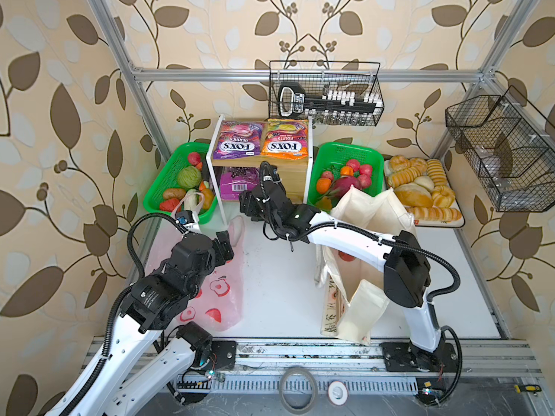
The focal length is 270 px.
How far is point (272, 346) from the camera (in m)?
0.780
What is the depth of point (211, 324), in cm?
80.4
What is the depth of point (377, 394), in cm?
69.9
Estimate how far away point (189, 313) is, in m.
0.810
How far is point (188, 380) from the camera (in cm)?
74.5
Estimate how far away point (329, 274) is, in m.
0.626
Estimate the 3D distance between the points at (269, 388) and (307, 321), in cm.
19.5
